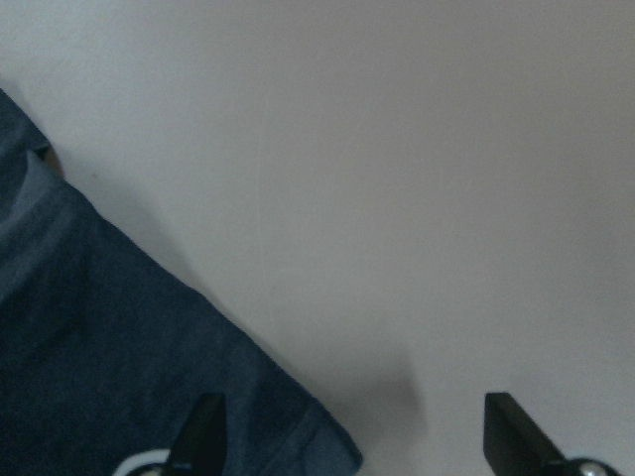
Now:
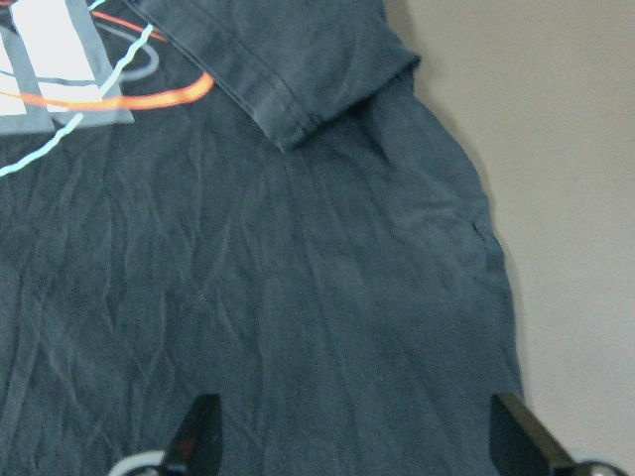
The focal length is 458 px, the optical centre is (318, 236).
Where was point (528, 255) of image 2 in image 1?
out of view
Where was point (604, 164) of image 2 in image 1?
out of view
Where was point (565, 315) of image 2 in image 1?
out of view
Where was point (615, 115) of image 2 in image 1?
out of view
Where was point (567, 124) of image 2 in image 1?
out of view
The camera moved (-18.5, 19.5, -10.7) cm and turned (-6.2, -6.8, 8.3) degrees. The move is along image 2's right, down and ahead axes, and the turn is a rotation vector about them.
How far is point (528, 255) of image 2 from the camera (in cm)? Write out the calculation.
Same point in image 1: out of view, so can't triangulate
Depth by eye: about 23.8 cm
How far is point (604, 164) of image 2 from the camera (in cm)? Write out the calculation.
Same point in image 1: out of view, so can't triangulate
Depth by eye: about 24.8 cm
